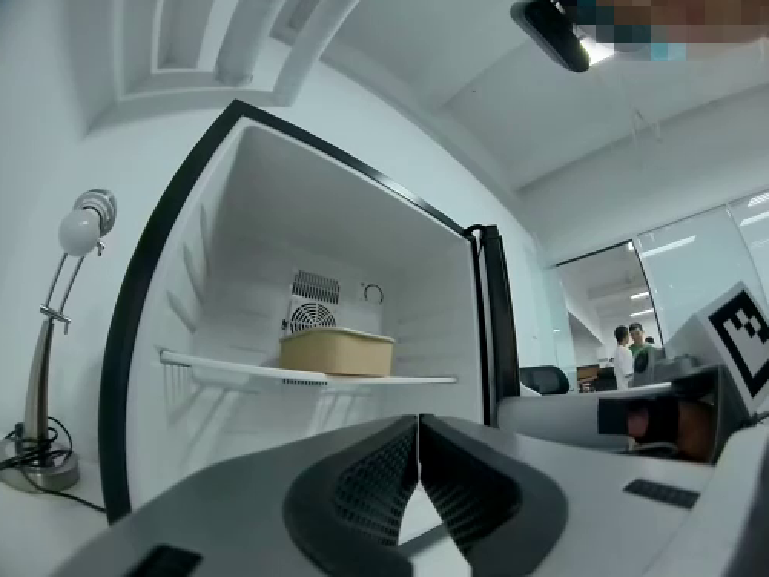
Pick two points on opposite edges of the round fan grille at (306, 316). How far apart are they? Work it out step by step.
True size ≈ 7.3 cm
Endpoints: (290, 319), (331, 312)
Size in pixels = √((331 - 290)² + (319 - 312)²) = 42 px
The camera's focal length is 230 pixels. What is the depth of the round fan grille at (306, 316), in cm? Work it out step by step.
Distance = focal length · true size / size in pixels = 230 · 7.3 / 42 = 40.0 cm
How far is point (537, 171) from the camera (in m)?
2.368
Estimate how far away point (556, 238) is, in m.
2.424
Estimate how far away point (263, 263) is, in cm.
34.8
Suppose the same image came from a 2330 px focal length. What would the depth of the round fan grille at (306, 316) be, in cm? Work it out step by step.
Distance = focal length · true size / size in pixels = 2330 · 7.3 / 42 = 405.0 cm
